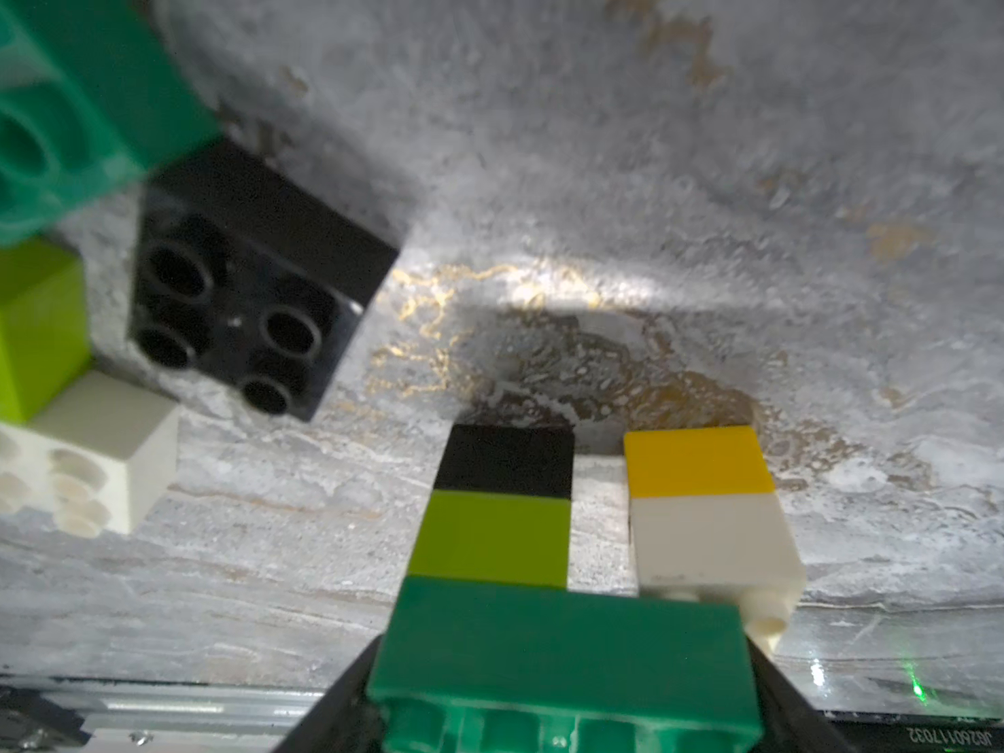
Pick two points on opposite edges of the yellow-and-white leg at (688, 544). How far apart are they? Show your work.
True span ≈ 3.2 cm
Opposite edges: (631, 548), (794, 537)
Apparent span = √((794 - 631)² + (548 - 537)²) = 163 px
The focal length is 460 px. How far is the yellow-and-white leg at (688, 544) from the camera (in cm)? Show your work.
Distance = focal length · true span / apparent span = 460 · 3.2 / 163 = 9.0 cm
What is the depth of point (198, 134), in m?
0.070
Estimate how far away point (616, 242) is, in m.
0.085
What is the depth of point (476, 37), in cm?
6.6
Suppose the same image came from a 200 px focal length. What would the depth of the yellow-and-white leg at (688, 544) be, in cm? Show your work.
Distance = focal length · true span / apparent span = 200 · 3.2 / 163 = 3.9 cm
